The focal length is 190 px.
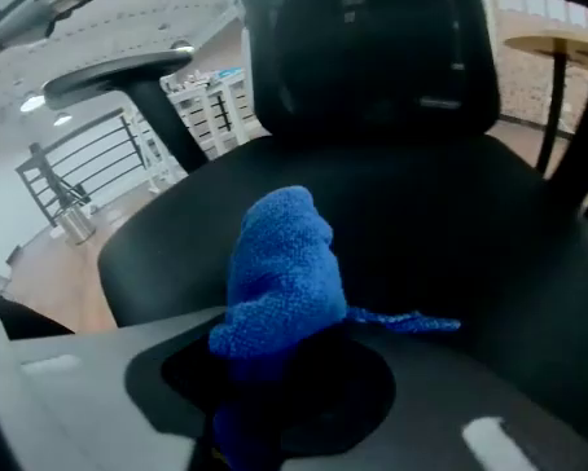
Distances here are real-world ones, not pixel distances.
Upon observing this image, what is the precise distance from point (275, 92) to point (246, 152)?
148 mm

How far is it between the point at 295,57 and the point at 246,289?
0.410m

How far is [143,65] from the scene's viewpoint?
157 mm

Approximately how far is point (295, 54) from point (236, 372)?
0.450 metres

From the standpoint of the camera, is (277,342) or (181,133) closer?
(277,342)

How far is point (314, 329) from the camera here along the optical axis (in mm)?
81

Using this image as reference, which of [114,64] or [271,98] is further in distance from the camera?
[271,98]

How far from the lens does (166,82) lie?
108.3cm

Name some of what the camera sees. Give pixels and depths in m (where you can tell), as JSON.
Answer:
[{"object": "blue cloth", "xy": [281, 278], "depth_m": 0.083}, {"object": "backrest", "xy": [365, 14]}, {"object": "chair seat", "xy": [469, 234]}]

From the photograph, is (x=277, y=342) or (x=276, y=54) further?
(x=276, y=54)

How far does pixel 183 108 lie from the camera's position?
1.284 metres

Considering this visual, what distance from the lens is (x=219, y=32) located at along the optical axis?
2760 millimetres

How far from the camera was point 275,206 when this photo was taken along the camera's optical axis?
0.315 feet

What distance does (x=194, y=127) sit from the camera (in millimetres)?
2100

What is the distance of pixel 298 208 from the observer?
9.7cm

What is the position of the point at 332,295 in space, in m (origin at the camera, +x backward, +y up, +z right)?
(-0.085, -0.026, 0.017)

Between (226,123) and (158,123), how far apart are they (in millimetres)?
2735

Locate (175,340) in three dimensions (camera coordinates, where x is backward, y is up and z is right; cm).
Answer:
(-6.3, -4.2, -4.4)
